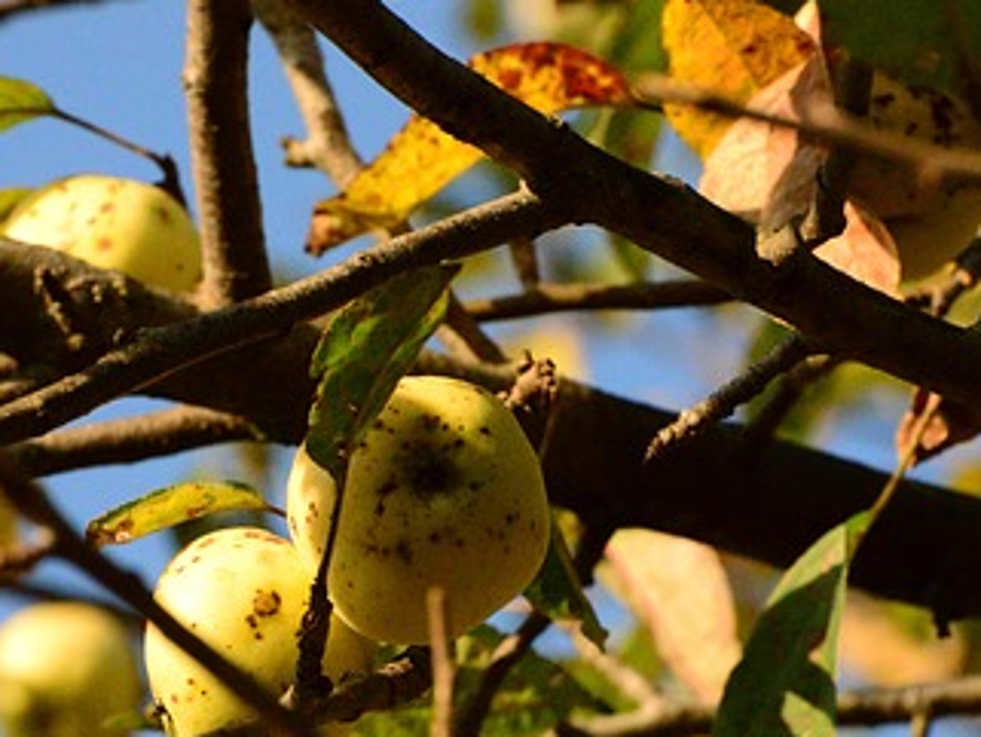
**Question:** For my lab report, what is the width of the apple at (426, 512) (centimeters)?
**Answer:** My estimate is 5.5 cm.

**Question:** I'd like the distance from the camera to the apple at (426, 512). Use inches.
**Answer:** The camera is 30.9 in from the apple at (426, 512).

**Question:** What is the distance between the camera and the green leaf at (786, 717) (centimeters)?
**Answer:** About 85.8 cm.

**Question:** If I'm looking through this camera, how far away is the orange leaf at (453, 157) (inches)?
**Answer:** 35.6 in.

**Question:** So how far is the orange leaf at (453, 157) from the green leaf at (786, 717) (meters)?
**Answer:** Estimated: 0.160 m.

